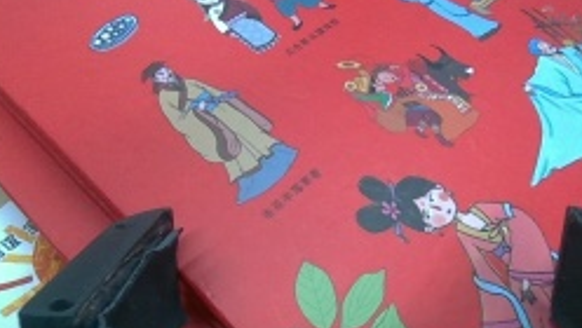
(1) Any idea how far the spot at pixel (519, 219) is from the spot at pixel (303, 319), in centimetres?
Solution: Around 4.9 cm
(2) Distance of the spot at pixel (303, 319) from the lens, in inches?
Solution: Around 3.4 in
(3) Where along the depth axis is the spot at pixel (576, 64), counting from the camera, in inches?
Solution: Around 5.5 in
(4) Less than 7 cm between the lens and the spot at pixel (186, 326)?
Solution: No
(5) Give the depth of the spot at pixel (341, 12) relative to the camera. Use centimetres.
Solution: Around 14.6 cm
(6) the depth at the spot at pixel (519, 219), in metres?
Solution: Around 0.100 m
